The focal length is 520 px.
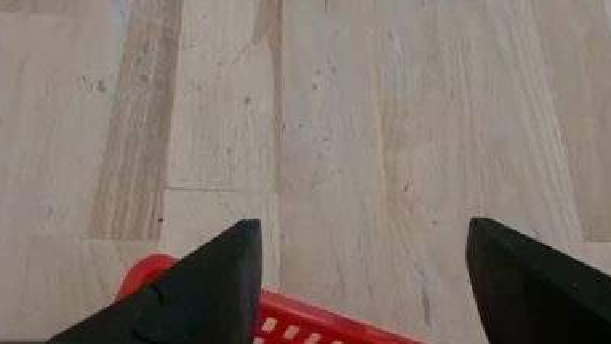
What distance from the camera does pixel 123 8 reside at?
9.31 inches

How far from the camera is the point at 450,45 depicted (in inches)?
10.23

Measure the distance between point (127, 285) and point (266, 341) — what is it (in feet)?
0.173

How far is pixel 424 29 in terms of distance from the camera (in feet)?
0.855

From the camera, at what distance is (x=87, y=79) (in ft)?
0.726

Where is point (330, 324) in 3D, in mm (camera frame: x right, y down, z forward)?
(7, 42, 146)

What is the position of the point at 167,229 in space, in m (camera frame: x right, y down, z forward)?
(-0.054, 0.022, 0.204)

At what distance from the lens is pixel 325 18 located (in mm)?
253

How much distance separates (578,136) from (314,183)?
0.446 feet

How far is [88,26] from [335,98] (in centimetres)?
11.5

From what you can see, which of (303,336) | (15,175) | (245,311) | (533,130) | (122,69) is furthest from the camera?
(533,130)

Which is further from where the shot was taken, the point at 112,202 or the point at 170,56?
the point at 170,56

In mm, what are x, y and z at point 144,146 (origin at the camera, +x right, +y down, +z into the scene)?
(-66, -11, 215)

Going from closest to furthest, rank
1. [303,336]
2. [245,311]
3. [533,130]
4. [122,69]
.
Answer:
[245,311]
[303,336]
[122,69]
[533,130]

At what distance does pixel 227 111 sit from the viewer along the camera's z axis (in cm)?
22.6

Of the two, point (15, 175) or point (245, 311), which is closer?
point (245, 311)

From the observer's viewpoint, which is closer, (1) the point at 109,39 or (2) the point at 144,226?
(2) the point at 144,226

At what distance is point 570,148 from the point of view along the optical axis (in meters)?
0.249

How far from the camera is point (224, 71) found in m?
0.234

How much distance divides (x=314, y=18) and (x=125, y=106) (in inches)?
3.89

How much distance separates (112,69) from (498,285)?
18.9cm

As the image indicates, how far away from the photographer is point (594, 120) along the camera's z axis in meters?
0.258
